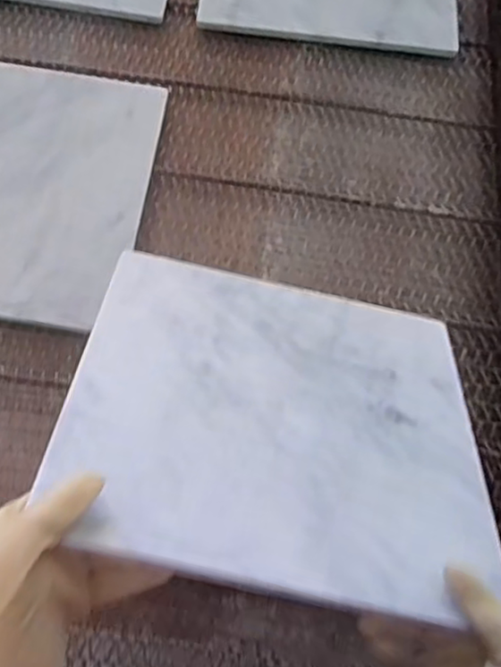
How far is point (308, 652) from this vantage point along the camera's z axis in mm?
517

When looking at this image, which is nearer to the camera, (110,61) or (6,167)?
(6,167)

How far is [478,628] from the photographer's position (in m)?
0.39

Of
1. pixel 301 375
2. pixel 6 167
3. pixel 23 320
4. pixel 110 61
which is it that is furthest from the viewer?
pixel 110 61

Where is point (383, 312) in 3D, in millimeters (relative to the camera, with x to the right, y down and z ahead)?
(119, -18, 625)

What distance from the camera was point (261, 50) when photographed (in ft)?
2.59

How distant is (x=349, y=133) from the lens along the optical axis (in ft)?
2.46

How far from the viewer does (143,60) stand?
0.76 m

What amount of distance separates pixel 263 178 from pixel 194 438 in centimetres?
35.2

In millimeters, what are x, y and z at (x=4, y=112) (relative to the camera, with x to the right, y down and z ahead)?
(-258, -230, 684)

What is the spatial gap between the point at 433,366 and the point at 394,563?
21.1 centimetres

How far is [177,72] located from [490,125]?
13.84 inches

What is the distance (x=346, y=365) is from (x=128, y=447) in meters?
0.20

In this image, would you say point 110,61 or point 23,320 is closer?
point 23,320

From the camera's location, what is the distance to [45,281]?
23.90 inches

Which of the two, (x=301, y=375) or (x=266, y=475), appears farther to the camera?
(x=301, y=375)

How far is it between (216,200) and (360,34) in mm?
288

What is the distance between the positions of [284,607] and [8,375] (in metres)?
0.31

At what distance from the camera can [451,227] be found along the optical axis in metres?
0.71

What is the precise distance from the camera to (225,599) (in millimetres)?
525

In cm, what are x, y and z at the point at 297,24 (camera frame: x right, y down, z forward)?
(5.1, -35.8, 80.4)

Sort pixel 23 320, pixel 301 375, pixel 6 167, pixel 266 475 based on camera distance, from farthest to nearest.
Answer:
1. pixel 6 167
2. pixel 23 320
3. pixel 301 375
4. pixel 266 475

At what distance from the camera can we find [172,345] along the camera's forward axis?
51.7cm
